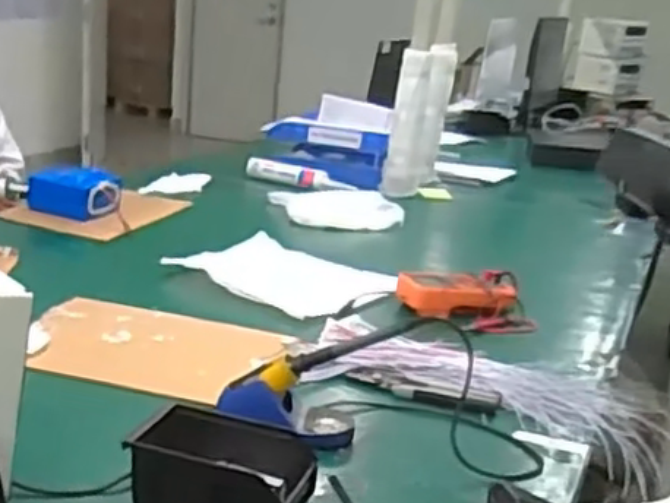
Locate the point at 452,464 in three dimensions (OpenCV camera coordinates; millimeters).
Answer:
(129, 239, 1023)

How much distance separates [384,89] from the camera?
2.835m

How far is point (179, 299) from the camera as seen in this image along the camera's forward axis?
1497 millimetres

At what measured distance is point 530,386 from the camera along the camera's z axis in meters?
1.223

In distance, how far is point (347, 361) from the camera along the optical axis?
1228mm

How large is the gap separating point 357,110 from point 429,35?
12.74 inches

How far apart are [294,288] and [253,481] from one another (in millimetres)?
715

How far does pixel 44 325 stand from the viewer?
1250 mm

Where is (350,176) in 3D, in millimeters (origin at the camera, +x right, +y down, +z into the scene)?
(30, -189, 2428)

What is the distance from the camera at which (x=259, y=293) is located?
4.853 ft

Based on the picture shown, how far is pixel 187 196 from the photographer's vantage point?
6.914 ft

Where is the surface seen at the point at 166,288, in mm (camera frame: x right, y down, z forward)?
(-289, 64, 1524)

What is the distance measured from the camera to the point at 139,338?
1.240 meters

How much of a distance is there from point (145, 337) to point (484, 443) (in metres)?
0.483

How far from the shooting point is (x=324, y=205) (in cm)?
205.7
